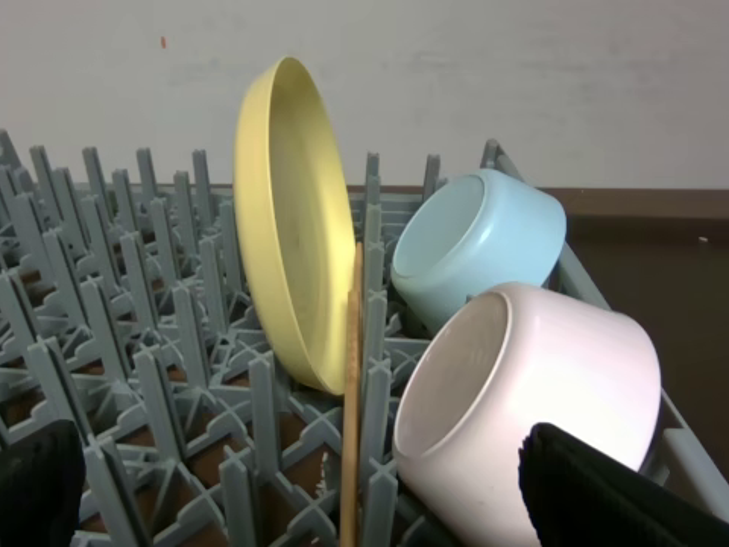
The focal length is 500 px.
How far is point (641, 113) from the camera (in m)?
0.558
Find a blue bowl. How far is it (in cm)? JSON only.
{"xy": [483, 237], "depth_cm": 27.6}
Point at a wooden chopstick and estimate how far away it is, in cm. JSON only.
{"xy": [351, 335], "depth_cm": 29.2}
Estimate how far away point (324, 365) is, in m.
0.272
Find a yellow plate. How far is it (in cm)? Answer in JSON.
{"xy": [293, 221], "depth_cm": 31.1}
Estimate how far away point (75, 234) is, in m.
0.463
